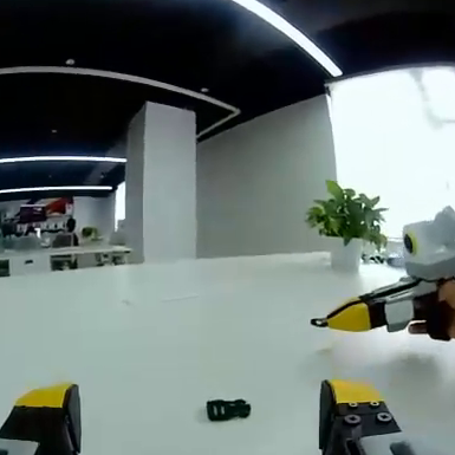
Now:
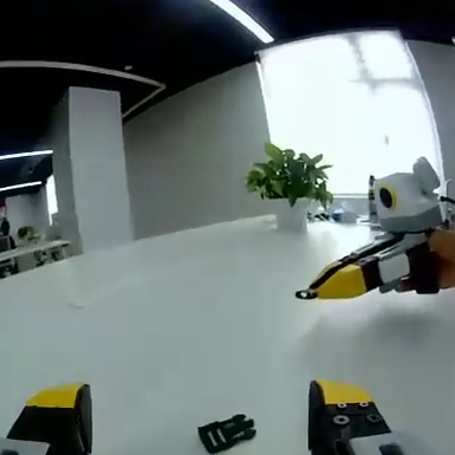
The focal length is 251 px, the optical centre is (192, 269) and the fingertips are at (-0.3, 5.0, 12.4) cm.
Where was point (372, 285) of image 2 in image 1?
[378, 323]
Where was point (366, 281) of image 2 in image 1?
[371, 320]
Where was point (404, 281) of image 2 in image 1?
[414, 325]
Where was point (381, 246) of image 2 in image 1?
[398, 289]
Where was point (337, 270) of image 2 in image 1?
[352, 305]
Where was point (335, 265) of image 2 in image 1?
[353, 300]
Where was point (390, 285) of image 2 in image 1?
[396, 326]
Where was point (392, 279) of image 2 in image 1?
[397, 322]
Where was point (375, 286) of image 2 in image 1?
[381, 325]
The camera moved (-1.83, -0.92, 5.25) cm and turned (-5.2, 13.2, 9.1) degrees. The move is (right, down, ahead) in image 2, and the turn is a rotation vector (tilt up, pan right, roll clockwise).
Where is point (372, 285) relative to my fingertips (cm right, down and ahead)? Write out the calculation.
In image 1: (378, 323)
Lens distortion: too large to triangulate
Depth ≈ 18.6 cm
Right of the camera ≈ 16.6 cm
Down from the camera ≈ 1.4 cm
From the fingertips = (right, down, depth) − fingertips = (16.6, 1.4, 18.6) − (-0.3, 5.0, 12.4) = (16.9, -3.6, 6.2) cm
Is that point where the fingertips would close? no
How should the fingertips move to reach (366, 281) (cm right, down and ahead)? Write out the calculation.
In image 1: (371, 320)
Lens distortion: too large to triangulate
Depth ≈ 18.8 cm
Right of the camera ≈ 15.9 cm
Down from the camera ≈ 1.1 cm
From the fingertips = (right, down, depth) − fingertips = (15.9, 1.1, 18.8) − (-0.3, 5.0, 12.4) = (16.2, -3.9, 6.4) cm
Is that point where the fingertips would close? no
